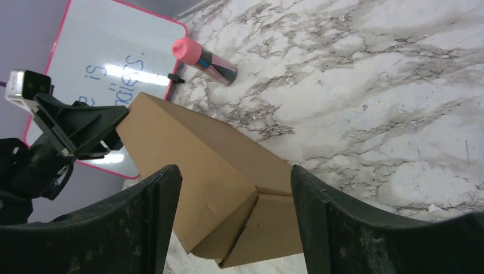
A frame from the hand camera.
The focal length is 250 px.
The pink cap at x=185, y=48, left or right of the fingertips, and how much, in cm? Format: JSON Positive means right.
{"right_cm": -9}

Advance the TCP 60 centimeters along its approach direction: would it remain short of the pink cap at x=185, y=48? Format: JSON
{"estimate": false}

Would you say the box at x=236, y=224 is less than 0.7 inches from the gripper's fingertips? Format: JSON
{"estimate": false}

